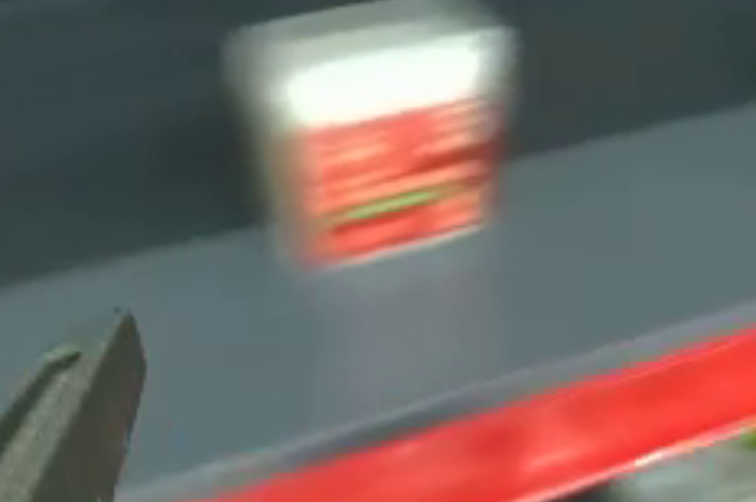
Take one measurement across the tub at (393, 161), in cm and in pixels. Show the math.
Actual size ≈ 9.7 cm
Edge pixels: (362, 6), (410, 246)
Size in pixels = √((410 - 362)² + (246 - 6)²) = 245 px
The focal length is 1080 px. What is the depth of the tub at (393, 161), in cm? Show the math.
Depth = focal length · actual size / size in pixels = 1080 · 9.7 / 245 = 42.8 cm
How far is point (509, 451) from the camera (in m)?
0.397
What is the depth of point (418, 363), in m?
0.402
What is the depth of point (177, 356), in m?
0.417
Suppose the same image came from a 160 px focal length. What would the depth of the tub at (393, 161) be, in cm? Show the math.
Depth = focal length · actual size / size in pixels = 160 · 9.7 / 245 = 6.3 cm
